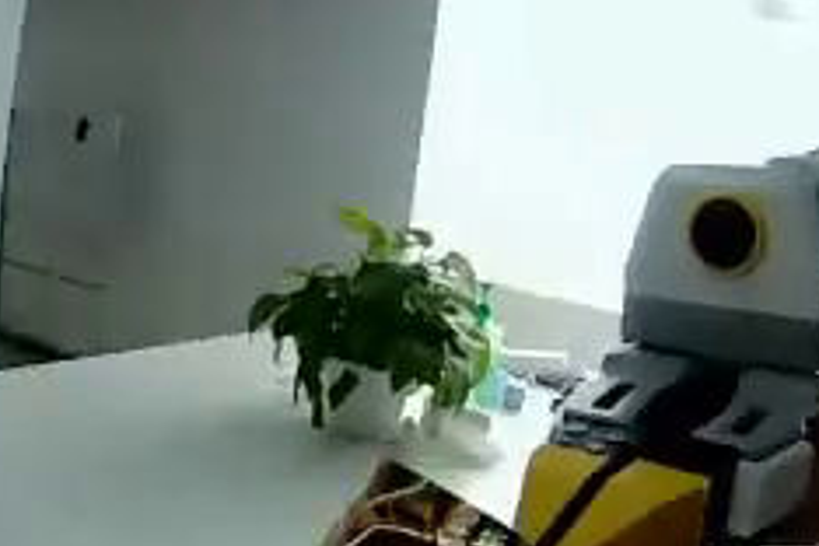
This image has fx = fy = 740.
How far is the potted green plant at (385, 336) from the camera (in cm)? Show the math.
Actual size ≈ 33.3 cm
Opposite edges: (312, 266), (459, 407)
Size in the image = √((459 − 312)² + (407 − 266)²) = 204 px
Depth = focal length × actual size / size in the image = 740 × 33.3 / 204 = 120.8 cm
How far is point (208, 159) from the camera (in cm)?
314.7
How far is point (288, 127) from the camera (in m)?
2.94
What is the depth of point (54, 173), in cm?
359.4
